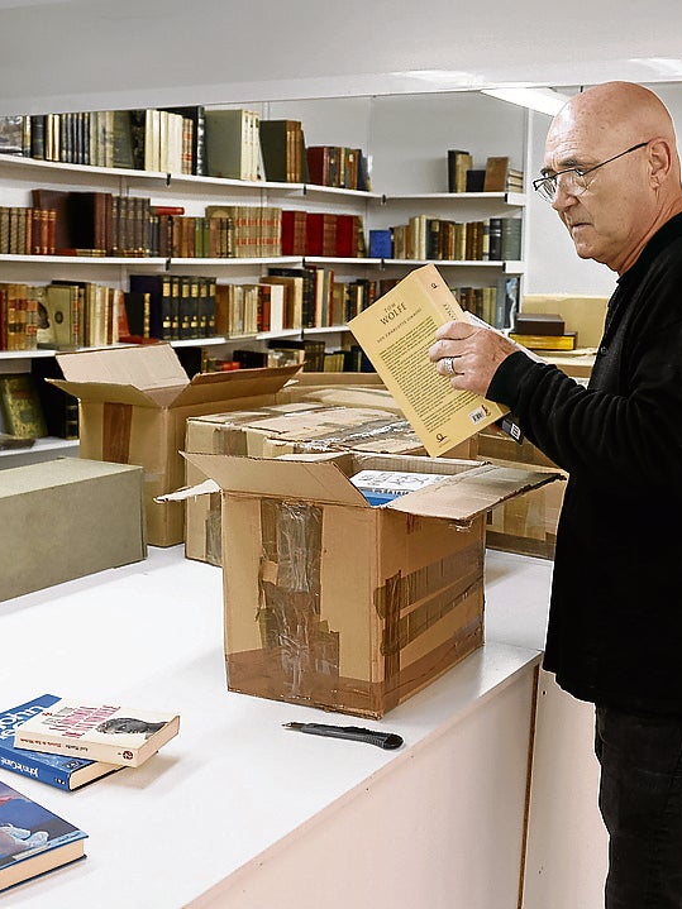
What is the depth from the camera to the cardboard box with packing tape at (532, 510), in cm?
266.4
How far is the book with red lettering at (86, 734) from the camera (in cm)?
157.9
